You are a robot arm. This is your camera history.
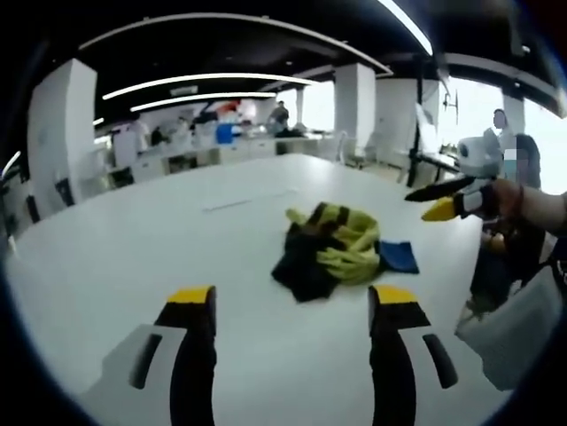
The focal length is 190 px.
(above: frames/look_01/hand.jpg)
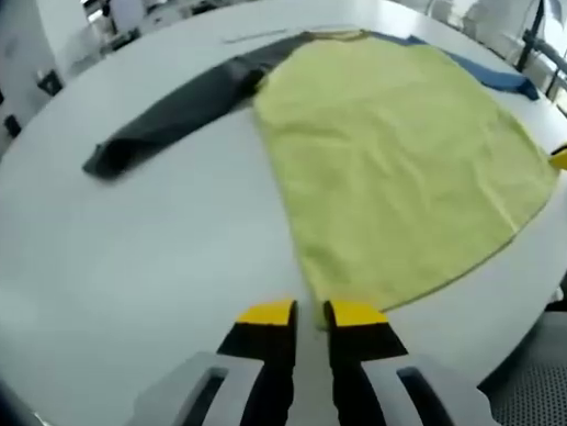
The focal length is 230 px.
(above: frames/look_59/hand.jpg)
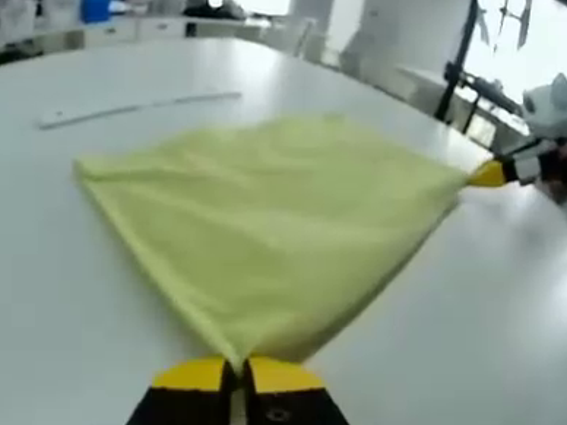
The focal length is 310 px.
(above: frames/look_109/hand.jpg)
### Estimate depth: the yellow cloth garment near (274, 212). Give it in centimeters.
It's about 20.3 centimeters away.

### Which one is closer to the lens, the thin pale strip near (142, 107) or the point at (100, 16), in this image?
The nearer one is the thin pale strip near (142, 107).

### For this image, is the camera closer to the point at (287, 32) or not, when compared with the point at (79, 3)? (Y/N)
N

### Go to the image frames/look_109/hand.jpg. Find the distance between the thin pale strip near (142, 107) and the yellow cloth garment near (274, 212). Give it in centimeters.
Roughly 25.3 centimeters in a straight line.

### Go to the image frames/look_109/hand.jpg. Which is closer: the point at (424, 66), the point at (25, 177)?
It's the point at (25, 177).

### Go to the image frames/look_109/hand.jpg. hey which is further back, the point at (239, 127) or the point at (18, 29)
The point at (18, 29), it's more distant.

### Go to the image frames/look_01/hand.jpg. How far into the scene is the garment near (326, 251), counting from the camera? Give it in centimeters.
Somewhere near 28.5 centimeters.

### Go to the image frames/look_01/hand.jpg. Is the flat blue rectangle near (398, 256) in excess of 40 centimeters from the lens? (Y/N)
N

